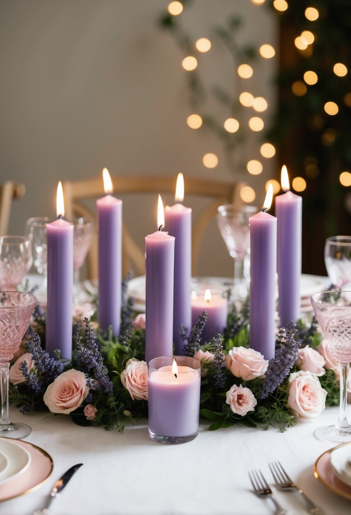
distance camera the wooden chair back at column 155, row 187
Answer in mm. -> Somewhere near 2235 mm.
From where this photo was taken, how far away is the lavender sprig at column 281, row 362, in mm? -> It's about 1078 mm away.
What's the camera's distance to the tall purple taper candle at column 181, row 263, in mm? -> Its depth is about 1187 mm.
Not the pixel distance, the real one: how far is the pink rose at column 305, row 395 from the lavender sprig at column 281, row 362, in mm? -> They're about 65 mm apart.
In this image, which is closer: the clear glass votive holder at column 173, row 399 or the wine glass at column 236, row 240? -> It looks like the clear glass votive holder is nearer.
distance from camera to the surface at column 222, row 366, in mm? -> It's roughly 1109 mm from the lens.
Compared with the surface at column 142, row 182, is the pink rose at column 305, row 395 farther from the camera? (Y/N) -> N
